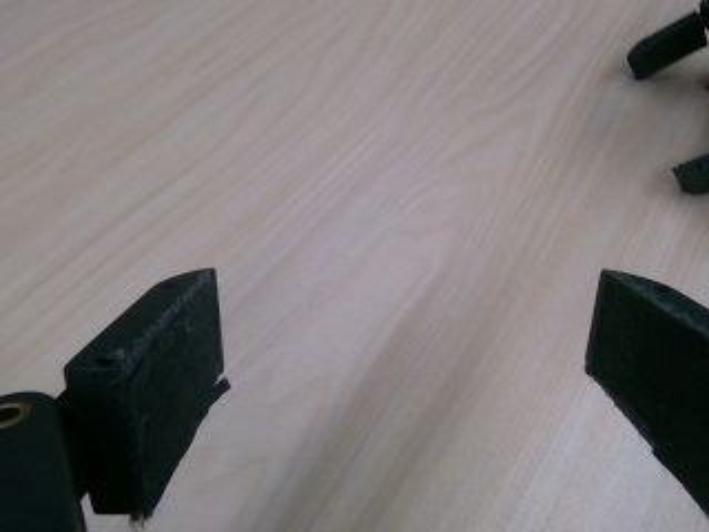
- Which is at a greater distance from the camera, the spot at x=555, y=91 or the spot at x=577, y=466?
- the spot at x=555, y=91
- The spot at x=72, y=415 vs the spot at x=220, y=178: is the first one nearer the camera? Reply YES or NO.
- YES
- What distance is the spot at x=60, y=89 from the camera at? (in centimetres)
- ~29.2 centimetres
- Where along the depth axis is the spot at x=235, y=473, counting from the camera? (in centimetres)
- ~18.6 centimetres
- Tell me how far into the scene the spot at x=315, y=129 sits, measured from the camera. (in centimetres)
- ~27.7 centimetres
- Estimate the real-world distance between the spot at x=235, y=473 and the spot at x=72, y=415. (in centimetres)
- ~13.7 centimetres
